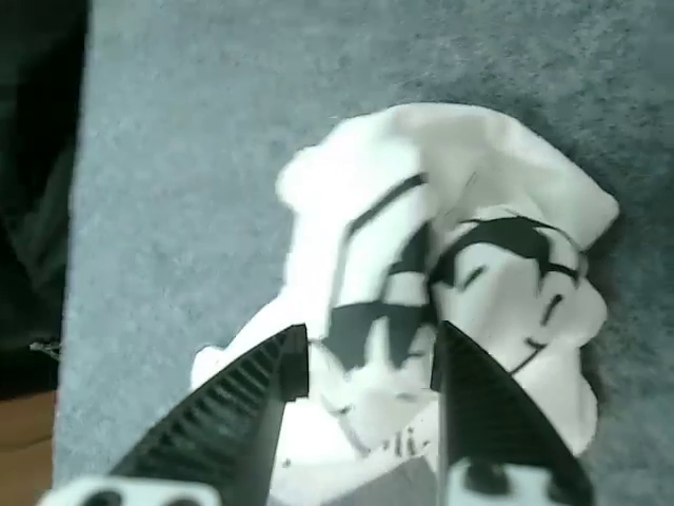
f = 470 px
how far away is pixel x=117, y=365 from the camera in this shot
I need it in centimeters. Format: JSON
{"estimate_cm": 33.0}
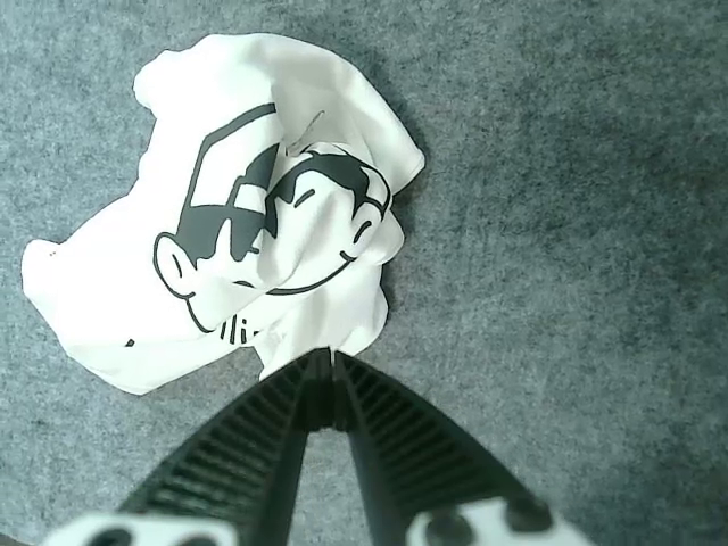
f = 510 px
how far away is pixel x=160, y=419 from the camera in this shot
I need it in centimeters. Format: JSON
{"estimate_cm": 29.0}
